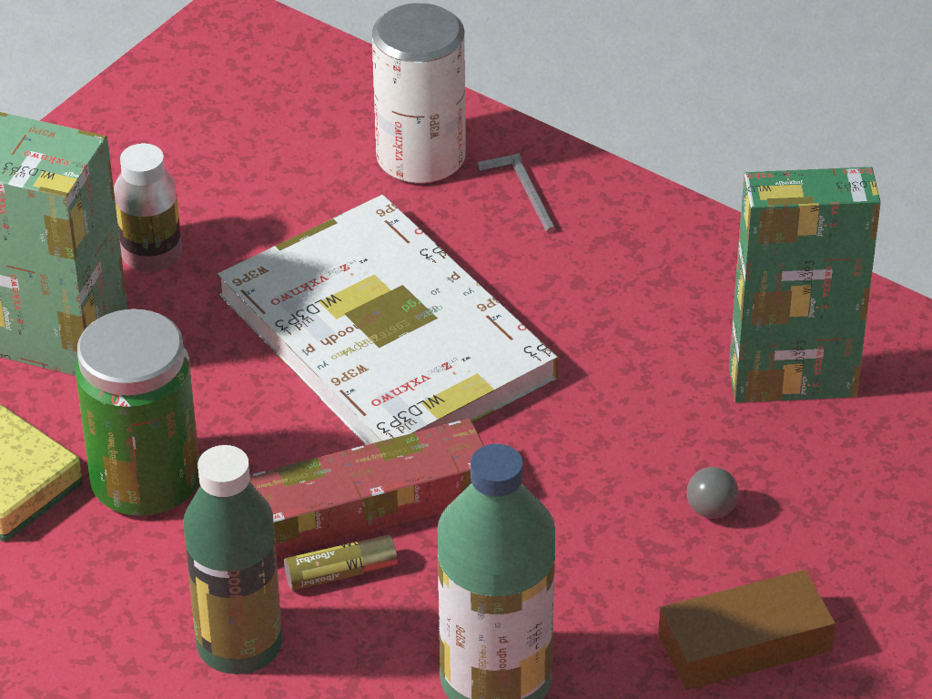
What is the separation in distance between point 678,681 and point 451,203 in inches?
18.50

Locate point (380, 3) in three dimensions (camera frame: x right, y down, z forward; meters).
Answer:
(-0.103, -0.419, 3.609)

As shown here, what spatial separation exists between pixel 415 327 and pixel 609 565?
0.781 ft

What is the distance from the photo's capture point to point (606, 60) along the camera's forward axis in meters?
3.53

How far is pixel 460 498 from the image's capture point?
1.75 meters

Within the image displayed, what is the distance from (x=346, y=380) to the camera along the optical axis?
6.599 ft

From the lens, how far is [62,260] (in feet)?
6.46

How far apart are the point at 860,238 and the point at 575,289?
0.838 feet

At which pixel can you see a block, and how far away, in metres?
(745, 629), 1.845 metres

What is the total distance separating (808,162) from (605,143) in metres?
0.23

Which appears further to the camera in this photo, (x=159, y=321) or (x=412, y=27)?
(x=412, y=27)

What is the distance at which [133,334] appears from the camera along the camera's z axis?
1891 millimetres

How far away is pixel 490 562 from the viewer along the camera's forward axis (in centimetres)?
173.5

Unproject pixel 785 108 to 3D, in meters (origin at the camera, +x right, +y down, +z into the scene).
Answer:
(0.372, -0.280, 3.462)

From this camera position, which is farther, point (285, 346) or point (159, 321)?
point (285, 346)

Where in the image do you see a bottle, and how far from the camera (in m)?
(496, 584), 1.743 m

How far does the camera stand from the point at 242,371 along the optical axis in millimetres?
2048

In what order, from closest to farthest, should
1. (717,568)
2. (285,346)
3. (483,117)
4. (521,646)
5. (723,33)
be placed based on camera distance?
1. (521,646)
2. (717,568)
3. (285,346)
4. (483,117)
5. (723,33)

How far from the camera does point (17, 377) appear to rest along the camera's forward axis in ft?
6.71
